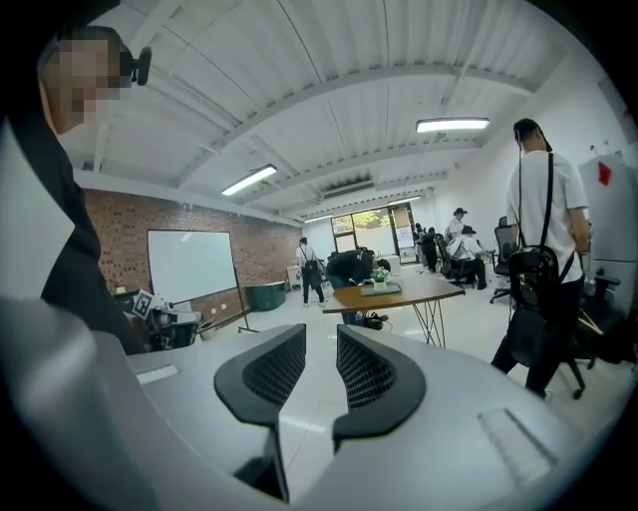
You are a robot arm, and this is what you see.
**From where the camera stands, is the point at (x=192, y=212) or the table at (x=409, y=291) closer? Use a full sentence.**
Between the point at (x=192, y=212) and the table at (x=409, y=291), the one that comes first in depth is the table at (x=409, y=291).

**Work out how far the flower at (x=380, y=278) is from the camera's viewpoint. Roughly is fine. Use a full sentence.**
Along the camera's viewing axis, the flower at (x=380, y=278) is 1.2m out.

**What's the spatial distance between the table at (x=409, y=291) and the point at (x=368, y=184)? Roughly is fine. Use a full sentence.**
In the real scene, the table at (x=409, y=291) and the point at (x=368, y=184) are separated by 3.3m, point to point.

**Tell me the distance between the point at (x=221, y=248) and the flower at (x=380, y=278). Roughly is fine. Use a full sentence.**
Taking depth into account, the point at (x=221, y=248) and the flower at (x=380, y=278) are 2.2m apart.

